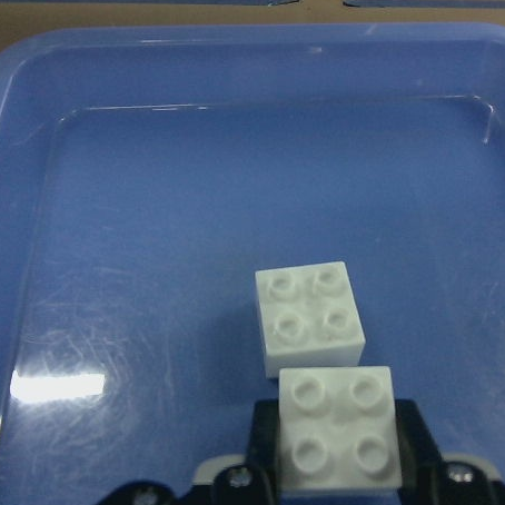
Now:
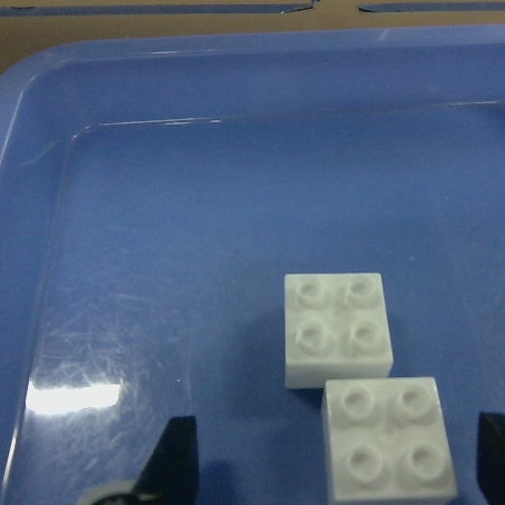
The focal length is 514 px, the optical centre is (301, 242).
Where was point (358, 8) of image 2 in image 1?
[342, 2]
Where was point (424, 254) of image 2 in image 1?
[390, 237]
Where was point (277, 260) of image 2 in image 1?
[257, 241]
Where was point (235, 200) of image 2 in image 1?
[214, 184]
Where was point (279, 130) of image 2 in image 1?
[259, 118]
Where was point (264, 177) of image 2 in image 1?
[242, 162]
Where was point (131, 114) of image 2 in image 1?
[117, 99]
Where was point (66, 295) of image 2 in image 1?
[52, 269]
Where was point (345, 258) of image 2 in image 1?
[316, 240]
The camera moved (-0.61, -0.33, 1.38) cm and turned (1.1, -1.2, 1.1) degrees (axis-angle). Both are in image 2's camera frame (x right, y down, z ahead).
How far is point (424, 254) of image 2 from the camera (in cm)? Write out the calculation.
In image 1: (390, 237)
Lens distortion: small
Without the rotation = (390, 237) rotated by (-1.1, 1.2, -1.1) degrees = (401, 245)
Shift in x = 401 - 424 = -23 px
Pixels from centre = 401 - 301 = 100 px
Depth = (focal length × move right - pixels from centre × move ahead) / shift = (514 × (-0.61) - 100 × 1.38) / (-23) = (-313.54 - 138) / (-23) = -451.54 / (-23) = 19.6 cm
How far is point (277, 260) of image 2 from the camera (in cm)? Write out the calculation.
In image 1: (257, 241)
Lens distortion: small
Without the rotation = (257, 241) rotated by (-1.1, 1.2, -1.1) degrees = (268, 252)
Shift in x = 268 - 277 = -9 px, too small to triangulate
Depth ≈ 19.6 cm
